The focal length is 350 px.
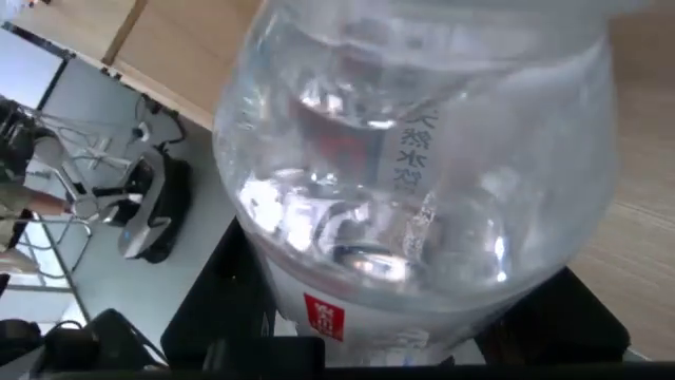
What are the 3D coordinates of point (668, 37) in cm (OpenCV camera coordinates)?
(37.7, -17.1, 38.8)

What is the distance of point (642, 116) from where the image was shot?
1.239 ft

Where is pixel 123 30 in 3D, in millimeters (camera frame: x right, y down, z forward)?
(-397, -295, 636)

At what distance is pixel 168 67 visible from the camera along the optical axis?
0.713 meters

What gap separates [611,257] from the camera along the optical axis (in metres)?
0.354

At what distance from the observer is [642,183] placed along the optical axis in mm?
360

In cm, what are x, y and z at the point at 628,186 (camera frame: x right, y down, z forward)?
(31.4, -0.2, 36.5)

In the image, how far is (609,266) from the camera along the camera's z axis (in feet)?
1.157

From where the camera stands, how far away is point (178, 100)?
2.465 ft

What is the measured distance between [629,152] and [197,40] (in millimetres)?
768

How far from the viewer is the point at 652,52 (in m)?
0.391

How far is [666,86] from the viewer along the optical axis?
375mm

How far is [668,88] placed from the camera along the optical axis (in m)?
0.373
